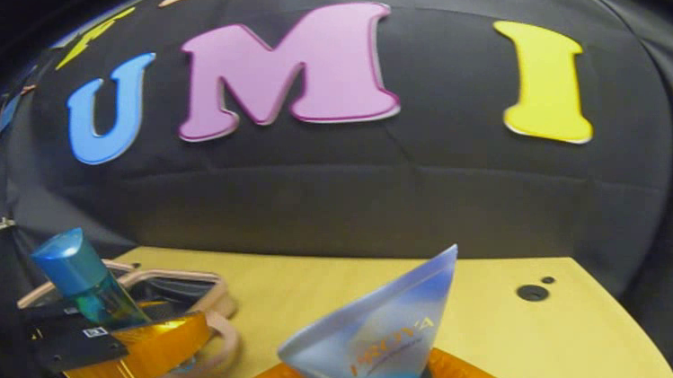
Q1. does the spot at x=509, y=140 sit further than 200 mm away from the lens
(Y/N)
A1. Y

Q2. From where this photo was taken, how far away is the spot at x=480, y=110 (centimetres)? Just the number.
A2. 35.2

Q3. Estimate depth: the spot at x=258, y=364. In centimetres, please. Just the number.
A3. 22.8

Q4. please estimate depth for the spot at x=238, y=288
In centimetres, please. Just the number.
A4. 40.7

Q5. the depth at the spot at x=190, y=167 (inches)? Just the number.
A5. 18.8

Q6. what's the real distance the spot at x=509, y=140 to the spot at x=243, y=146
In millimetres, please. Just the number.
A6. 429

